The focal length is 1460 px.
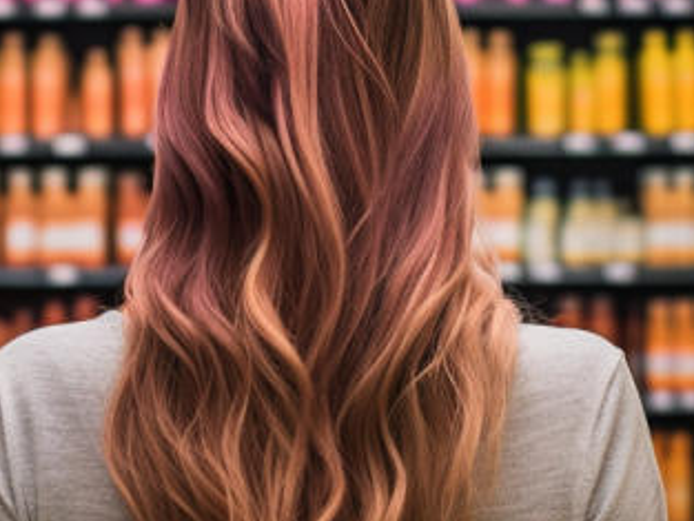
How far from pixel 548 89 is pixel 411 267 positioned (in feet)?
11.9

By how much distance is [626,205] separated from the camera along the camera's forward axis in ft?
15.8

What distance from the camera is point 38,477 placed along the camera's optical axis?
1224 millimetres

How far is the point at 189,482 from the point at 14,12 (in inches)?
147

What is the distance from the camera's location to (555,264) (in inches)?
187

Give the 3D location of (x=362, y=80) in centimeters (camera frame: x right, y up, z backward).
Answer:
(1, 14, -116)

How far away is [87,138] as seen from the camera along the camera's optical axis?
464 cm

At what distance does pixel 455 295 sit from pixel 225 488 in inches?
9.3

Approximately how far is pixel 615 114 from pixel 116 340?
369cm

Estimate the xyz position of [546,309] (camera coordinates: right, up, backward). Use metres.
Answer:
(0.66, -0.16, -4.90)

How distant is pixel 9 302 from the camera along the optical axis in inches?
192

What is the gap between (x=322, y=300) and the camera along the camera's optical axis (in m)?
1.15

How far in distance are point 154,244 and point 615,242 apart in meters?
3.70

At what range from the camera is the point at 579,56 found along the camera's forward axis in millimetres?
4701

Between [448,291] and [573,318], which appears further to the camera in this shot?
[573,318]

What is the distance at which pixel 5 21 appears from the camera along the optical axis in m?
4.81

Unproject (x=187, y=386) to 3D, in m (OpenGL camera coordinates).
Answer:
(-0.13, -0.10, -1.17)

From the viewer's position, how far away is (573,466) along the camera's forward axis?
122 cm

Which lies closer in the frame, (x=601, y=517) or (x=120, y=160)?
(x=601, y=517)

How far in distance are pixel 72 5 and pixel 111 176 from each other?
1.87ft

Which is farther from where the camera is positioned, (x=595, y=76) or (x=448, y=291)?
(x=595, y=76)
